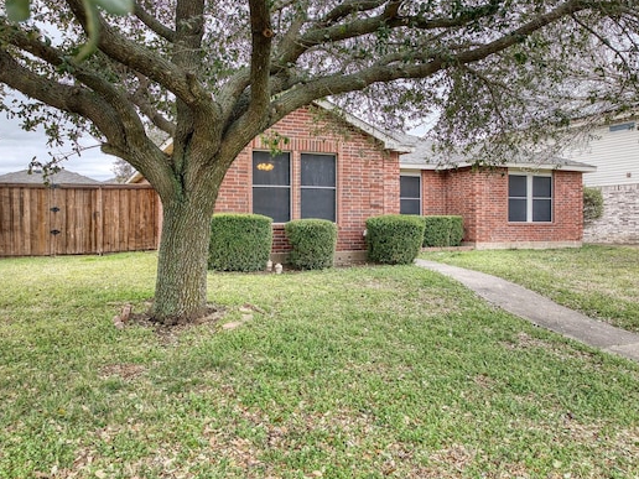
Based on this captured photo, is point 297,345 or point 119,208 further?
point 119,208

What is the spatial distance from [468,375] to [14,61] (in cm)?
520

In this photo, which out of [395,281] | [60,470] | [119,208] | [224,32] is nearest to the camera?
[60,470]

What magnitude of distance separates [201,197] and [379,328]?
2561 mm

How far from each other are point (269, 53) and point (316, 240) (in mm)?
6561

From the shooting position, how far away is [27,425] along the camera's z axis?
10.3ft

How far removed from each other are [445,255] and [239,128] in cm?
989

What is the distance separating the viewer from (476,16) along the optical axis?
4.76 meters

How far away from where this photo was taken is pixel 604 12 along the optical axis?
4.71 m

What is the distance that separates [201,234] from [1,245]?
9.65m

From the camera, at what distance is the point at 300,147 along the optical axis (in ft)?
35.9

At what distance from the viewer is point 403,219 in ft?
36.3

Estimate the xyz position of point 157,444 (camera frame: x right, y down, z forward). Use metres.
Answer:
(-1.00, 1.28, 2.98)

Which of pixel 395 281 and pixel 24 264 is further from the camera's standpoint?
pixel 24 264

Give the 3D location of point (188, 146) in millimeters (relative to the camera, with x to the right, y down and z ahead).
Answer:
(-1478, -1053, 5428)

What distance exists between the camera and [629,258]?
43.1ft

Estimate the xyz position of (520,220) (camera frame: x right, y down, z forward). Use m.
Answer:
(6.87, -0.63, 16.01)

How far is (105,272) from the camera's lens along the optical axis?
371 inches

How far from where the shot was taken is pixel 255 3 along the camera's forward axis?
3.16 metres

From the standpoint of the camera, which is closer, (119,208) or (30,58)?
(30,58)

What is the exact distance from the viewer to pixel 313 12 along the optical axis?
5.92m

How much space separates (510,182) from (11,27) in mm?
14817

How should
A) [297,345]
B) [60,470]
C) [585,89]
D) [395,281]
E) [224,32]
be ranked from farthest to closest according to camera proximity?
[585,89], [395,281], [224,32], [297,345], [60,470]
